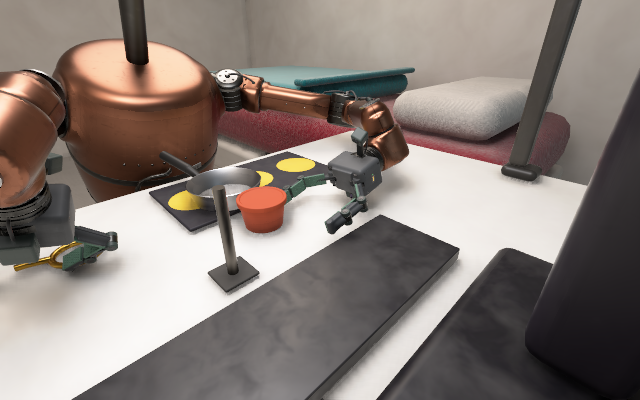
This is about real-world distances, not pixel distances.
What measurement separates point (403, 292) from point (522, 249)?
25.6 cm

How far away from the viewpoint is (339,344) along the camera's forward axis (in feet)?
1.05

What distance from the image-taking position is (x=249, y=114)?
2130 millimetres

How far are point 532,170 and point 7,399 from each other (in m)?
0.95

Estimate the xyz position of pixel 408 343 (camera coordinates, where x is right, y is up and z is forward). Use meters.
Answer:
(0.101, -0.163, 0.347)

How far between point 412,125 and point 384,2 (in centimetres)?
179.7

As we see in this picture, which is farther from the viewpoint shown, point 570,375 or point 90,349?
point 90,349

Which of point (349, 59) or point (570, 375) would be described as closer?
point (570, 375)

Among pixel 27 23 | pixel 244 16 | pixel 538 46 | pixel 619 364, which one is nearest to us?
pixel 619 364

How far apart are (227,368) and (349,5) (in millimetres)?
3280

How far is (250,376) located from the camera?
29.1 cm

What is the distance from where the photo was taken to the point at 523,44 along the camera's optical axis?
6.678ft

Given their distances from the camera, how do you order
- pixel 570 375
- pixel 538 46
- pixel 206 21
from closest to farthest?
pixel 570 375 < pixel 538 46 < pixel 206 21

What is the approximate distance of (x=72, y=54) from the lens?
2.418 feet

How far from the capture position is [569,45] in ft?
6.16

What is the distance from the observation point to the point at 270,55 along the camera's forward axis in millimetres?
3922

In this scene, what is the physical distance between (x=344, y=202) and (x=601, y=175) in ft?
1.53

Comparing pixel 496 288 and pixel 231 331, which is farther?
pixel 496 288

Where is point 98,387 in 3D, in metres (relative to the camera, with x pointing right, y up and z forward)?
(-0.206, -0.174, 0.283)

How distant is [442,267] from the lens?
1.424ft

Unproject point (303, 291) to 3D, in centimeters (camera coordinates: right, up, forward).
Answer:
(-2.1, -11.7, 39.0)

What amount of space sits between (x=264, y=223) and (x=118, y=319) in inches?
9.58

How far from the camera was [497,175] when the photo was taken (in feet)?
2.54
